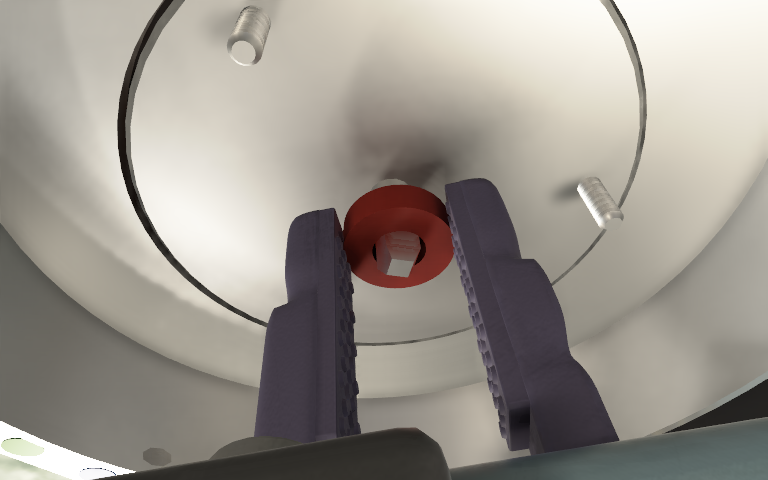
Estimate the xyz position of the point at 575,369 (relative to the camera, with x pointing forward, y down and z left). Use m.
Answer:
(0.073, 0.019, -0.029)

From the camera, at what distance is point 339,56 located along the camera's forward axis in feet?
0.34

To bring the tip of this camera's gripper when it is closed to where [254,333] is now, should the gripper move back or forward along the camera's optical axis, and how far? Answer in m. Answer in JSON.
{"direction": "forward", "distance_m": 0.043}

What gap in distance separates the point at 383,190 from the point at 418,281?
0.083ft

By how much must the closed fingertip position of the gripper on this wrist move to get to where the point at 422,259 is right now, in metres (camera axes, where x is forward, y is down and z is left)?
(-0.004, 0.007, -0.018)

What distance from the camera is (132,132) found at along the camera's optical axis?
11.1cm

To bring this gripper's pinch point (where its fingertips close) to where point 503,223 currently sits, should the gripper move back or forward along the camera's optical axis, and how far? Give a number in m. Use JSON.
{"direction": "back", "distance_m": 0.020}

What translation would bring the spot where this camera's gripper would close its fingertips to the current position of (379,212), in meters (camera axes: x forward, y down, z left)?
(-0.014, -0.004, -0.008)

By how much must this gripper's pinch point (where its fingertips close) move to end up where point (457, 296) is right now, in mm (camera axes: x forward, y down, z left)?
(37, 20, -32)

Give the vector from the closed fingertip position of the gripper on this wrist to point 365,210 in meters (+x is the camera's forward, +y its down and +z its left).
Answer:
(-0.011, -0.004, -0.005)

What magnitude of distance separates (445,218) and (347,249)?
0.076 feet

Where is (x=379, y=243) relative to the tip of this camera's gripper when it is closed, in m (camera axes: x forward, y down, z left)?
(-0.004, 0.003, -0.008)

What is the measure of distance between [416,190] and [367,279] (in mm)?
25

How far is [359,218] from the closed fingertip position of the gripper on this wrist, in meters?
0.01

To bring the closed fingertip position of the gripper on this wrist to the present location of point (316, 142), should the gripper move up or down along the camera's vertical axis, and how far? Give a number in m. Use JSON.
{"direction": "up", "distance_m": 0.021}

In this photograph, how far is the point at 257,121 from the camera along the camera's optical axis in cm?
11.1

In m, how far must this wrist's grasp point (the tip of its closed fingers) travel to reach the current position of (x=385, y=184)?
0.01

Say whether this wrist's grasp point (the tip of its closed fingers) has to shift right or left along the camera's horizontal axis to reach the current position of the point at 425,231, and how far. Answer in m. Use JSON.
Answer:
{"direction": "right", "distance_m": 0.018}

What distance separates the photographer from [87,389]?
5.78 inches

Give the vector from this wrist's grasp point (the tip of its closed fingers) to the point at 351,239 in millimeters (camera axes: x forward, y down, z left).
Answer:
(-9, 2, -2)
